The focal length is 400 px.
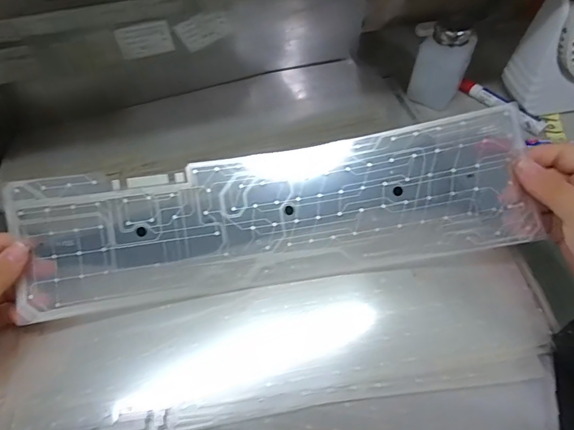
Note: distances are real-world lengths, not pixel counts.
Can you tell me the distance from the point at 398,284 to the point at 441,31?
11.82 inches

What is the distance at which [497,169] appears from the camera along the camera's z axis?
32.8 centimetres

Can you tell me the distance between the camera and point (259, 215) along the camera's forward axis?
1.130 ft

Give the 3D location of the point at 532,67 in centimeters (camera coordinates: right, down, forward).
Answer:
(27.9, -16.8, 45.8)

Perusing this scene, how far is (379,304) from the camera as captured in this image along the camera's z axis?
327 mm

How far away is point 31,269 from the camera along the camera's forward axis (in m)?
0.316

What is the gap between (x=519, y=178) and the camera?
321mm

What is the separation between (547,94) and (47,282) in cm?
55.2

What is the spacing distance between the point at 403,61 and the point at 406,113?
11.6 cm

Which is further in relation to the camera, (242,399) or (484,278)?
(484,278)

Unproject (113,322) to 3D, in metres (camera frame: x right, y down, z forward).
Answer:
(-0.138, 0.086, 0.318)

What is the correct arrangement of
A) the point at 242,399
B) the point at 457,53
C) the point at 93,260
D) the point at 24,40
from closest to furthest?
1. the point at 242,399
2. the point at 93,260
3. the point at 24,40
4. the point at 457,53

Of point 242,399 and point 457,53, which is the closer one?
point 242,399

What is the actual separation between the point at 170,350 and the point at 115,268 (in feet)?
0.263

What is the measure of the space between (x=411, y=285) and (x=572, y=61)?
32.3cm

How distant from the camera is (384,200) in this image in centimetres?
34.2

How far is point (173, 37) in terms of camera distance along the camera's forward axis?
0.463 metres

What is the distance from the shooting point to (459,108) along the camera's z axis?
0.526m

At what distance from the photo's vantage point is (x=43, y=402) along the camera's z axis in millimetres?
294

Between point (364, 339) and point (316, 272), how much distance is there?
0.216 feet

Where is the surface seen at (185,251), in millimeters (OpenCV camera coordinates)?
(-86, 30, 336)

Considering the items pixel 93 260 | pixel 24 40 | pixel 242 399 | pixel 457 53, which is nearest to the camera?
pixel 242 399

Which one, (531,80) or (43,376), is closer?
(43,376)
